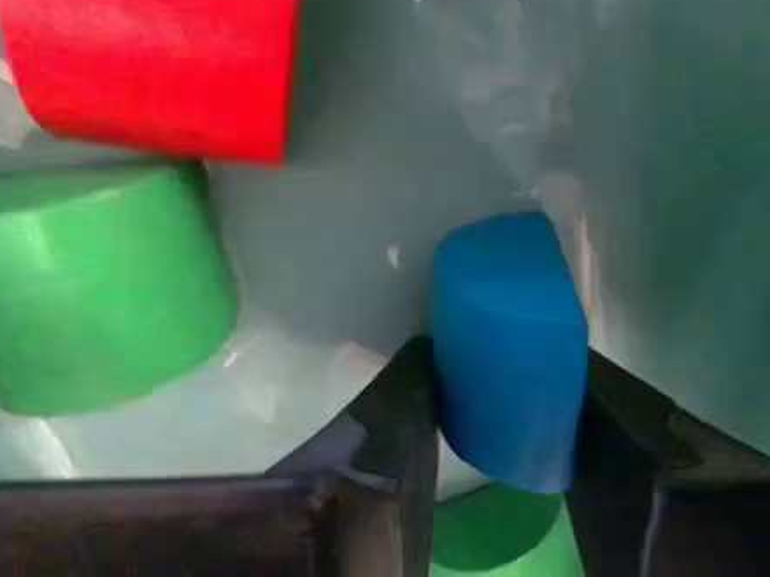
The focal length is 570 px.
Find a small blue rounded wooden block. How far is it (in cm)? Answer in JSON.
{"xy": [509, 325], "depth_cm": 7.7}
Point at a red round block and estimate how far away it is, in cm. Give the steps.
Position in the image: (149, 27)
Opposite edges: (7, 54), (293, 54)
Size in the image = 293 − 7 = 286 px
Real size ≈ 3.3 cm
Depth = focal length × real size ÷ size in the image = 570 × 3.3 ÷ 286 = 6.6 cm
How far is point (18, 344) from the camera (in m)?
0.08
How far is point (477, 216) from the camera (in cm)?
10.8
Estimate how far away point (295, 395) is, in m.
0.12
